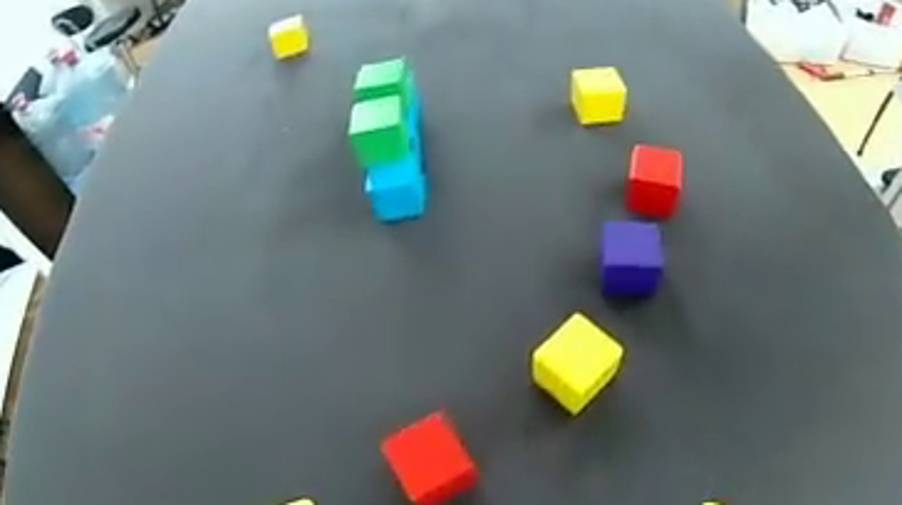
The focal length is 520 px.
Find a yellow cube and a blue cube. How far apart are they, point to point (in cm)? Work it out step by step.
Yellow cube: at (576, 360), depth ≈ 23.7 cm
Blue cube: at (633, 246), depth ≈ 26.5 cm
Offset in the image plane ≈ 6.7 cm
Depth offset = 26.5 − 23.7 = 2.8 cm
Straight-line distance = √(offset in the image plane² + depth offset²) = √(6.7² + 2.8²) = 7.3 cm
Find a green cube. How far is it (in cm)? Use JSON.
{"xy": [377, 129], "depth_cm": 28.0}
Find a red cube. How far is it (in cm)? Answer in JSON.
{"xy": [434, 469], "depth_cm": 21.6}
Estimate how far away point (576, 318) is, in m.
0.25
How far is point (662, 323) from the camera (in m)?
0.28
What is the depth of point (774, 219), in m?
0.31
